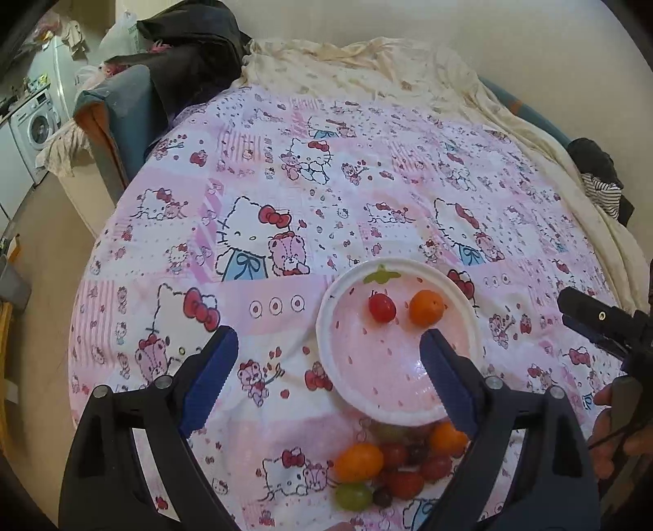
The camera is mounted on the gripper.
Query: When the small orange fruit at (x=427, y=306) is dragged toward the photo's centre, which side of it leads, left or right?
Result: left
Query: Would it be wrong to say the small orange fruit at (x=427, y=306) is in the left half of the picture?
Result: yes
